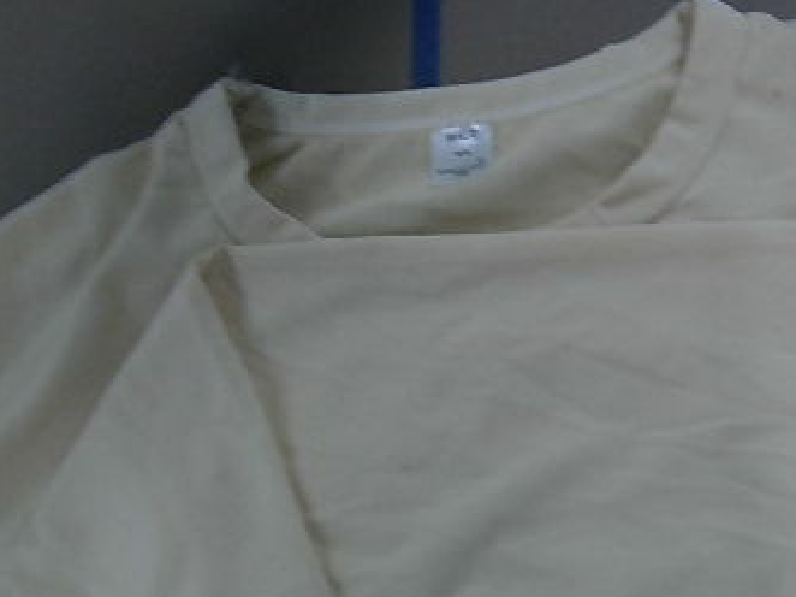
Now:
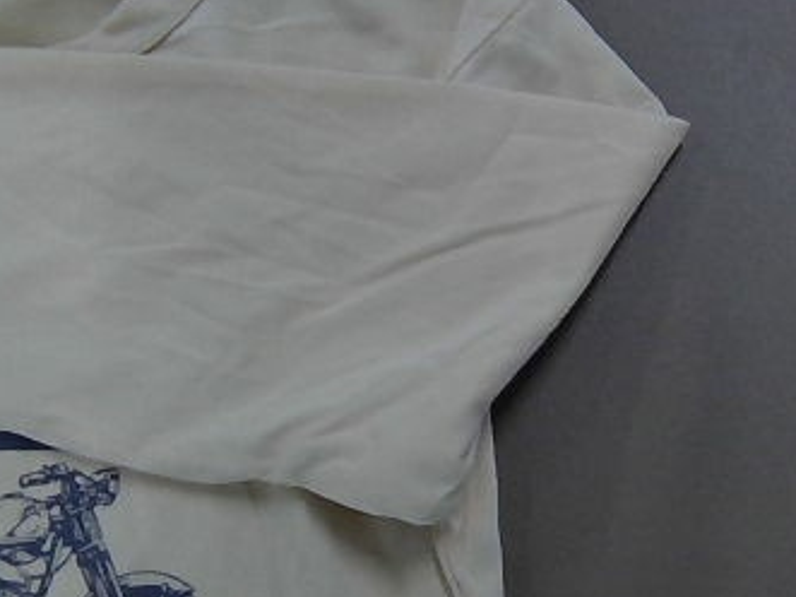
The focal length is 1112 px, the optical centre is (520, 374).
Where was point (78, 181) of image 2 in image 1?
[602, 364]
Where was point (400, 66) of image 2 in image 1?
out of view
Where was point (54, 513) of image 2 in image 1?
out of view
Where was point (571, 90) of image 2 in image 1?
out of view
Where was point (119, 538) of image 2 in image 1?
out of view
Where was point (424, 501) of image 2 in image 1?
out of view
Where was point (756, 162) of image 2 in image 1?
out of view
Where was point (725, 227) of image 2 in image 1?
out of view
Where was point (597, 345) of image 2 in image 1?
out of view
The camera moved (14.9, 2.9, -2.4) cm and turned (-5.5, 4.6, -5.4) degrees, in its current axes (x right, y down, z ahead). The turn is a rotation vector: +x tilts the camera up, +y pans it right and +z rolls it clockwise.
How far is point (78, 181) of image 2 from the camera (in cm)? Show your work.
In image 1: (602, 364)
Lens distortion: small
Corrected for the turn = (602, 364) rotated by (5.5, -4.6, 5.4) degrees = (518, 261)
Shift in x = 518 - 78 = 440 px
Pixels from centre = 518 - 520 = -2 px
Depth = (focal length * move right - pixels from centre * move ahead) / shift = (1112 * 14.9 - (-2) * (-2.4)) / 440 = (16568.8 - 4.8) / 440 = 16564 / 440 = 37.6 cm
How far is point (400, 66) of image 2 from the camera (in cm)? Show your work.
In image 1: out of view, so can't triangulate
Estimated depth: about 37.8 cm
